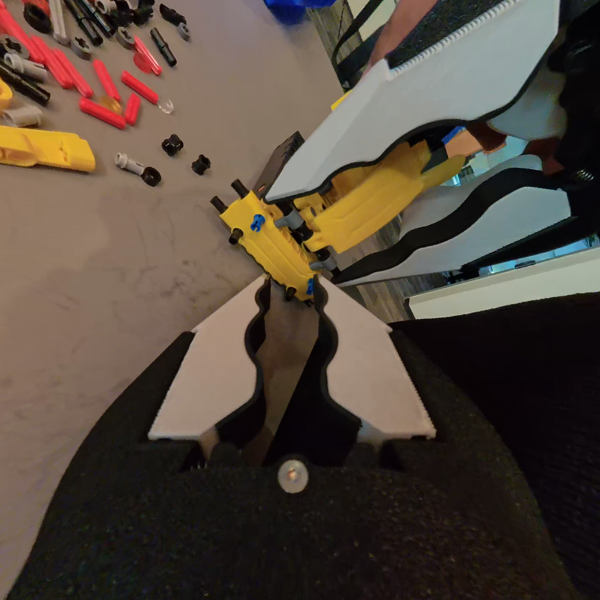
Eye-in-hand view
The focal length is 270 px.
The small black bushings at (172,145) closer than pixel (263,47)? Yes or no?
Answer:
yes
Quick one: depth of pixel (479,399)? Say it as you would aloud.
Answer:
sixteen centimetres
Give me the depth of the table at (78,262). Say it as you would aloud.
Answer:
nine centimetres
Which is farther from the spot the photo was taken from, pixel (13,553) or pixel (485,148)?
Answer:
pixel (485,148)
